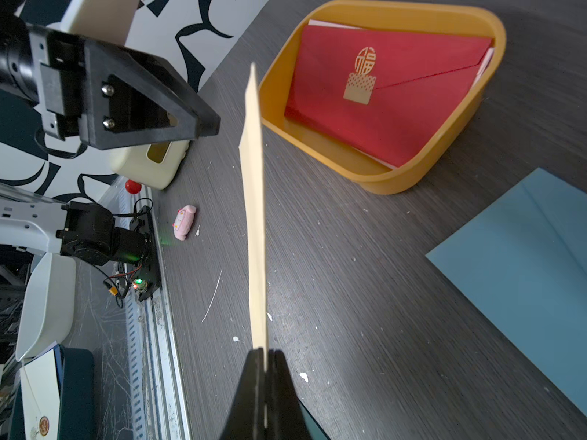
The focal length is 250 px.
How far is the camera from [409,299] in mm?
244

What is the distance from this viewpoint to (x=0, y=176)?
0.554 meters

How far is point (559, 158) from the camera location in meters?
0.220

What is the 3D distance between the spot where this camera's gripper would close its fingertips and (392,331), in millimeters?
185

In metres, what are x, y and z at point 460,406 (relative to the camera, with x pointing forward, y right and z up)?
(0.205, 0.131, -0.137)

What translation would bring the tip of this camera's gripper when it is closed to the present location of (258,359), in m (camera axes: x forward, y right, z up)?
(-0.011, -0.005, 0.006)

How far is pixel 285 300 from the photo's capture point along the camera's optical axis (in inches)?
12.21

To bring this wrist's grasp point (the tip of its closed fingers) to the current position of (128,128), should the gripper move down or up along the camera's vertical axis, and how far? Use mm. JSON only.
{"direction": "up", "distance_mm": 117}

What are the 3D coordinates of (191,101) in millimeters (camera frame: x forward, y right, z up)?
(195, -84, 90)

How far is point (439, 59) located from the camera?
8.95 inches

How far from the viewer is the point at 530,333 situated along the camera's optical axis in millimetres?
198

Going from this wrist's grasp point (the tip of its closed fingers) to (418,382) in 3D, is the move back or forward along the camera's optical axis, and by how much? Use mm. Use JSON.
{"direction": "forward", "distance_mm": 128}

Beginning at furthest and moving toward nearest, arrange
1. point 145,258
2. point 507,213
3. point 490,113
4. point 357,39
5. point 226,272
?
point 145,258 → point 226,272 → point 357,39 → point 490,113 → point 507,213

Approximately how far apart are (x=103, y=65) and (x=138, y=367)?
0.458 m

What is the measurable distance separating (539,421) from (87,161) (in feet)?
2.957

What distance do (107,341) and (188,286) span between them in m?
0.269

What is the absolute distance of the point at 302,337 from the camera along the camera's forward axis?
286 mm

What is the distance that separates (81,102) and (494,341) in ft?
1.158

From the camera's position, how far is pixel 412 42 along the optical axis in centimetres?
24.3

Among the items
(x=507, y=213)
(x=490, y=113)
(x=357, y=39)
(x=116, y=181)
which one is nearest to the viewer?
(x=507, y=213)

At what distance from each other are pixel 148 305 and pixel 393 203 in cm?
46.3

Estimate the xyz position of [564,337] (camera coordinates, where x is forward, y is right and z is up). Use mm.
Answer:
(189, 189, -77)

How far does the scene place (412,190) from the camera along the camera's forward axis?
27.1 centimetres

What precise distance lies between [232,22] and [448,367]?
2.337 feet

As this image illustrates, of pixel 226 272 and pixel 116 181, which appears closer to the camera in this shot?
pixel 226 272

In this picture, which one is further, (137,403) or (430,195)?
(137,403)
